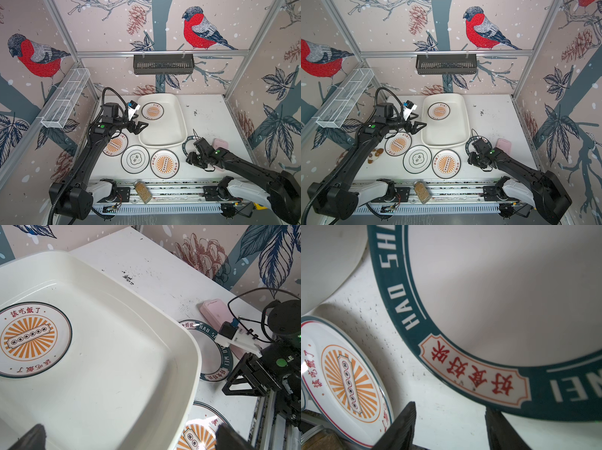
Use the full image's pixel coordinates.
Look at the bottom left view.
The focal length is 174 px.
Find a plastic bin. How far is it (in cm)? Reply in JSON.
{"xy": [125, 374], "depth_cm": 39.5}
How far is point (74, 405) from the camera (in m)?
0.338
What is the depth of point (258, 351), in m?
0.357
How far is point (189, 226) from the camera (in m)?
0.702
